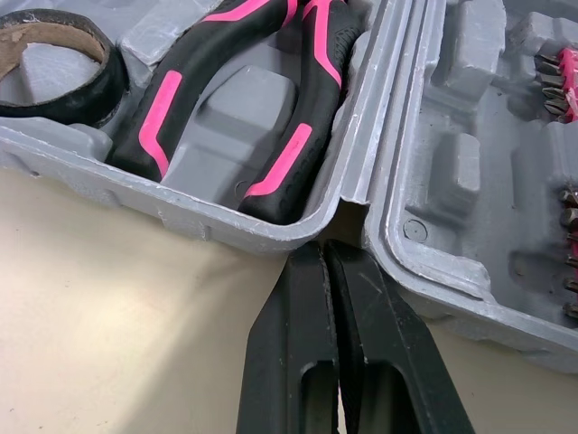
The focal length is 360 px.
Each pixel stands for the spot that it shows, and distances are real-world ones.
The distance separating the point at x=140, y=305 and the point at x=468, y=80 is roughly 13.6 cm.
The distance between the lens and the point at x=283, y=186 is 8.6 cm.
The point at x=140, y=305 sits 9.7 cm from the camera.
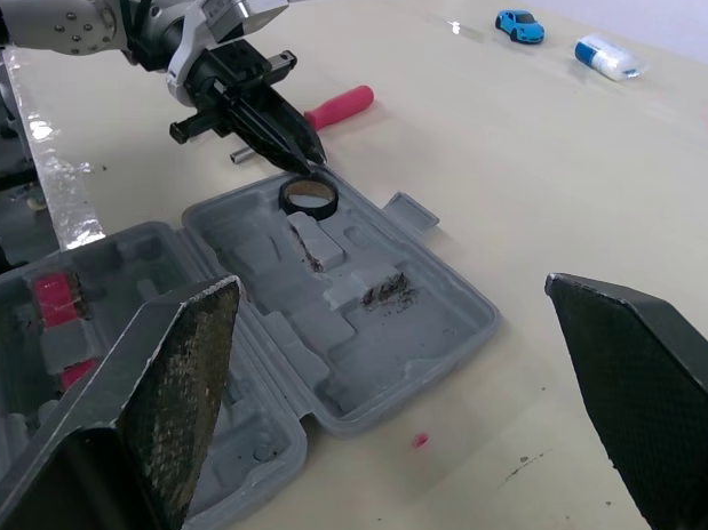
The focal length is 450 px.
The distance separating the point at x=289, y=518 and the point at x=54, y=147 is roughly 40.3 cm.
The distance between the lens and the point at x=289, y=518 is 19.3 cm.
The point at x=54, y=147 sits 41.5 cm from the camera.
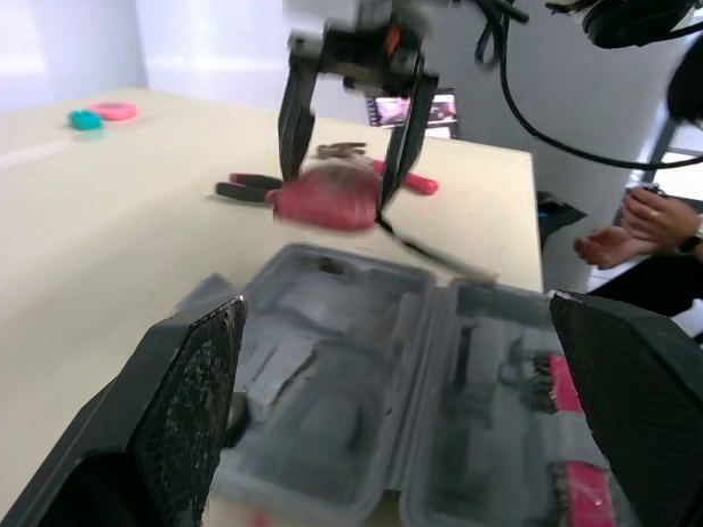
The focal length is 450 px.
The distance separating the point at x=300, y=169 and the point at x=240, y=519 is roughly 17.2 cm.
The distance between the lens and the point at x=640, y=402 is 6.9 cm.
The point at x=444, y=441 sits 19.4 cm from the camera.
